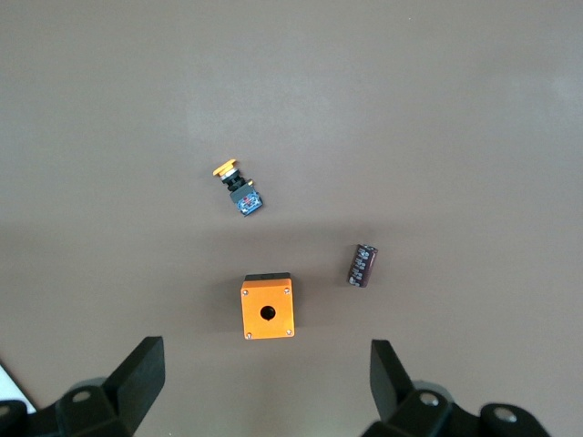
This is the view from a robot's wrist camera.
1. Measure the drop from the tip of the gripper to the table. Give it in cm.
38.4
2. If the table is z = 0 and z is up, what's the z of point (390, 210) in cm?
0.0
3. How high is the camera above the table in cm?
53.6
